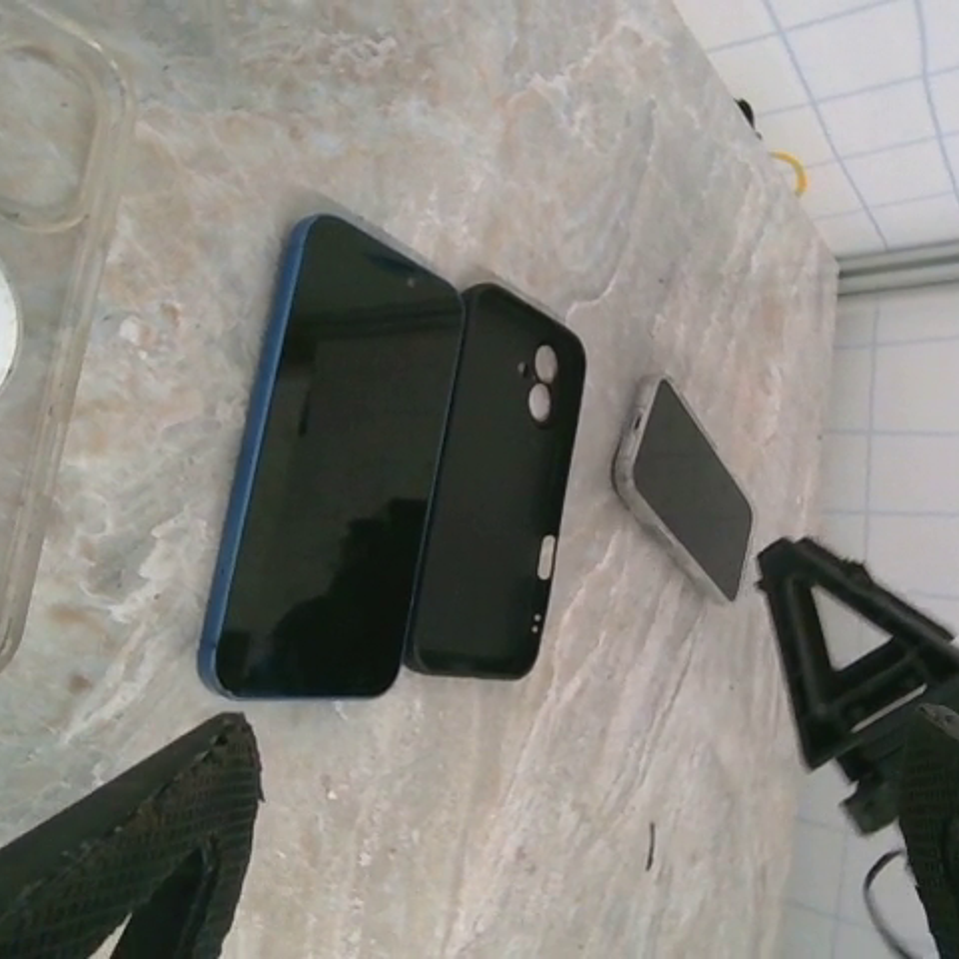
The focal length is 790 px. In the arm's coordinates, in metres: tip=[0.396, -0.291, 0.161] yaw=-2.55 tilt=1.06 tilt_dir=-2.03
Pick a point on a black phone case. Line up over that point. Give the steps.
Black phone case: at (506, 460)
Going straight down, the gripper lands at: (23, 620)
Gap right in the picture ≈ 0.172 m
Gap up in the picture ≈ 0.036 m
Picture right, in the arm's axes = (cos(yaw), sin(yaw)) = (cos(-2.55), sin(-2.55)) = (-0.830, -0.558)
Picture up, in the arm's axes = (-sin(yaw), cos(yaw)) = (0.558, -0.830)
Move = gap right × picture right + gap up × picture up = 0.172 × (-0.830, -0.558) + 0.036 × (0.558, -0.830) = (-0.123, -0.126) m
Goal = tip + move = (0.396, -0.291) + (-0.123, -0.126) = (0.273, -0.417) m
Distance to move = √((-0.123)² + (-0.126)²) = 0.176 m
Lined up before moving (within 0.02 m)? 0.176 ≥ 0.02, so no
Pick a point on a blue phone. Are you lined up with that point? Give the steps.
Blue phone: at (312, 600)
Going straight down, the gripper lands at: (23, 620)
Gap right in the picture ≈ 0.075 m
Gap up in the picture ≈ -0.006 m (as if seen from straight overhead; perspective puts the point's pixel above the landing spot)
Picture right, in the arm's axes = (cos(yaw), sin(yaw)) = (cos(-2.55), sin(-2.55)) = (-0.830, -0.558)
Picture up, in the arm's axes = (-sin(yaw), cos(yaw)) = (0.558, -0.830)
Move = gap right × picture right + gap up × picture up = 0.075 × (-0.830, -0.558) + (-0.006) × (0.558, -0.830) = (-0.066, -0.037) m
Goal = tip + move = (0.396, -0.291) + (-0.066, -0.037) = (0.330, -0.328) m
Distance to move = √((-0.066)² + (-0.037)²) = 0.076 m
Lined up (within 0.02 m)? 0.076 ≥ 0.02, so no
